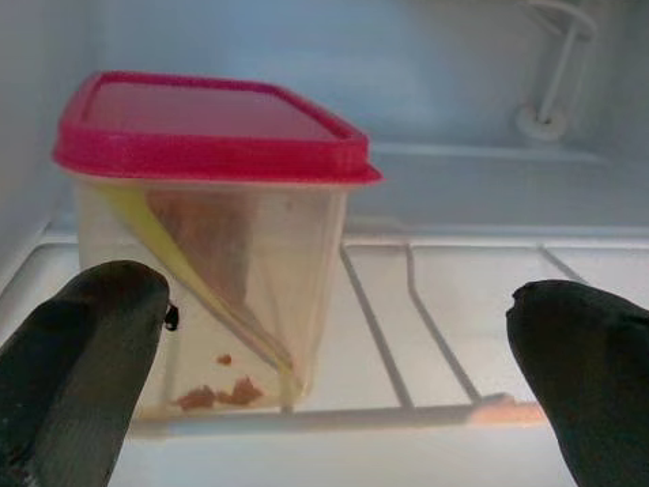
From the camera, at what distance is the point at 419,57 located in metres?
0.330

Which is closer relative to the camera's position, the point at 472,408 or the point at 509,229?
the point at 472,408

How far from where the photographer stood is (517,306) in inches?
4.06

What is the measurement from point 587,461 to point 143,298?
2.92 inches

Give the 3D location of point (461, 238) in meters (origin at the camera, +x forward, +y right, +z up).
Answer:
(0.238, 0.059, 0.002)

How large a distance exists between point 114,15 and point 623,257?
0.928 feet

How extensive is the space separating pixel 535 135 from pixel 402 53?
0.109m

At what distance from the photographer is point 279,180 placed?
11.8 cm

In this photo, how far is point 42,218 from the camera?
0.195 m

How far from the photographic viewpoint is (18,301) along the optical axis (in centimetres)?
16.2

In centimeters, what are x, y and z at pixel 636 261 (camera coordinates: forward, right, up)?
(24.3, 13.5, -0.8)

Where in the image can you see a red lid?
(218, 135)

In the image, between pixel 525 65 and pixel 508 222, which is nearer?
pixel 508 222

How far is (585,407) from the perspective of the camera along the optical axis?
0.273 ft

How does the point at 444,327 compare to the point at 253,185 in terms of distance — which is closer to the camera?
the point at 253,185

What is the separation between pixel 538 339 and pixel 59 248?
16.2 cm

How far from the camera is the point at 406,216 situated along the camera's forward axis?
9.93 inches

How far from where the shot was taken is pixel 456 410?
14.3cm
